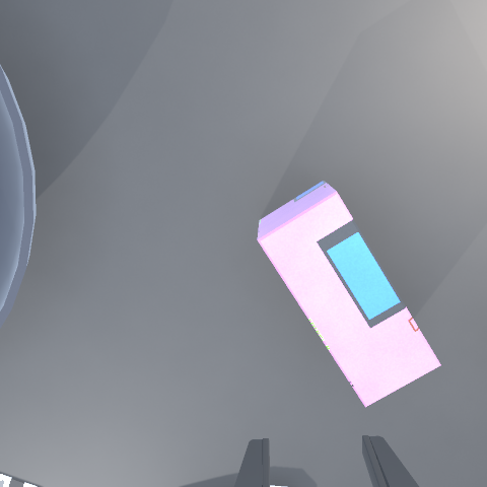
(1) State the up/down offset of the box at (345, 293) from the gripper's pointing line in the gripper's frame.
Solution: 19 mm up.
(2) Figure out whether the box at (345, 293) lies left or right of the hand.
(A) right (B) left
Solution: A
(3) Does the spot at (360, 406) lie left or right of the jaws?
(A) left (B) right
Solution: B
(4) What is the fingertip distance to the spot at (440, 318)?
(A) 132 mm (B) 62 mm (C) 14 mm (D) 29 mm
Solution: A
